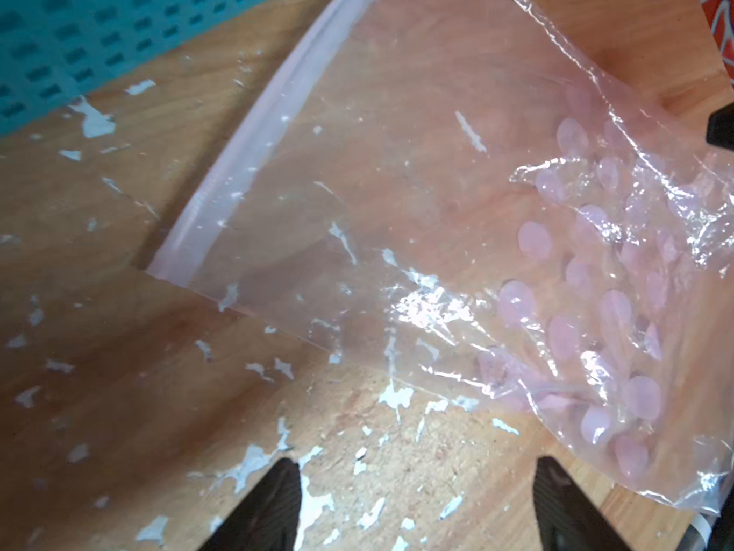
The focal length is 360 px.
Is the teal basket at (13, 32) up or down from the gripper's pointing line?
Up.
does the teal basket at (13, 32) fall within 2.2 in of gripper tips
No.
